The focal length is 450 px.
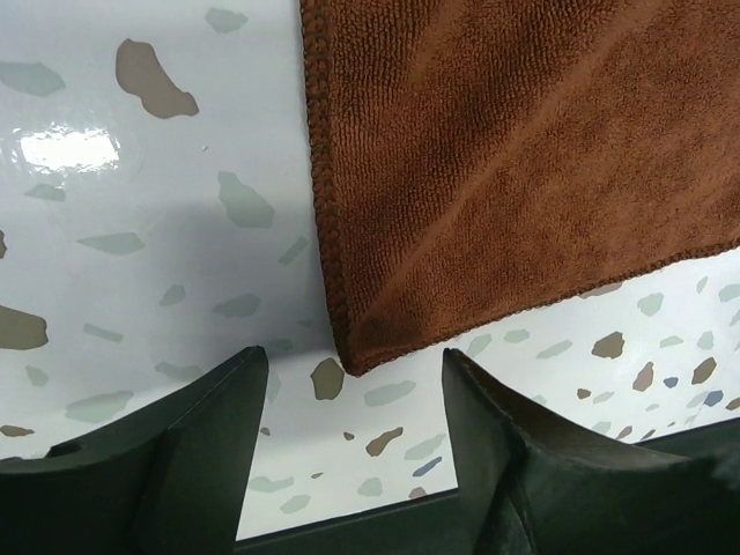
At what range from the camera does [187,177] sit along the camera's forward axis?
0.12 metres

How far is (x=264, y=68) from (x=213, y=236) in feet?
0.15

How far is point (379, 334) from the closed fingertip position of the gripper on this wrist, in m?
0.01

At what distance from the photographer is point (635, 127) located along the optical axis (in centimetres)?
13.9

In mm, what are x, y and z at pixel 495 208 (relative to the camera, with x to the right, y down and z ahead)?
(37, -23, 141)

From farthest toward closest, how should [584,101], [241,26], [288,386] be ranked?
[288,386], [584,101], [241,26]

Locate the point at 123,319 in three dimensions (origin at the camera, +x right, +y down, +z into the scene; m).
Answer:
(-0.075, 0.011, 0.131)

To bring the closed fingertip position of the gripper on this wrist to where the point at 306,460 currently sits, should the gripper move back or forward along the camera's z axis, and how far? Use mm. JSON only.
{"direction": "forward", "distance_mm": 38}

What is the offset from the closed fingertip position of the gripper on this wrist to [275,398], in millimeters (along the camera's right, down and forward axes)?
(-29, 18, 15)

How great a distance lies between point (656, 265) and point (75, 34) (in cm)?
19.9

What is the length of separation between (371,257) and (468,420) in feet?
0.18

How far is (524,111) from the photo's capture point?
0.414 feet

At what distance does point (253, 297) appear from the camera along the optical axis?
0.14 m

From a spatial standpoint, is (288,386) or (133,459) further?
(288,386)

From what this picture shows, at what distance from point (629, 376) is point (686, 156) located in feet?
0.37

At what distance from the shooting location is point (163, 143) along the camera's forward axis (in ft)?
0.36

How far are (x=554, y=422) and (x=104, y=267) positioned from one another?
11.8 cm

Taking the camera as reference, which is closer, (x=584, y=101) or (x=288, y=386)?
(x=584, y=101)

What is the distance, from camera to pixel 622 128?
0.451ft

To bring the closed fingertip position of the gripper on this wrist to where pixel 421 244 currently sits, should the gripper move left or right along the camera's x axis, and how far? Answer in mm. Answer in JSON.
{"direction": "right", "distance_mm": 22}

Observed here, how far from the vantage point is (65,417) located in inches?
5.65

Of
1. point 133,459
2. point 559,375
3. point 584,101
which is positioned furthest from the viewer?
point 559,375

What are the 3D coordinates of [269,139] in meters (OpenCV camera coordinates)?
(-0.028, -0.037, 0.116)

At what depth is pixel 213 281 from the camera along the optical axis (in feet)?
0.44

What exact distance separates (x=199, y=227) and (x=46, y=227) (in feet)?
0.12

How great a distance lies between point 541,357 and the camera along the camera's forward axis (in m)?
0.19

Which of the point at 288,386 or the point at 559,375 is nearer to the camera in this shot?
the point at 288,386
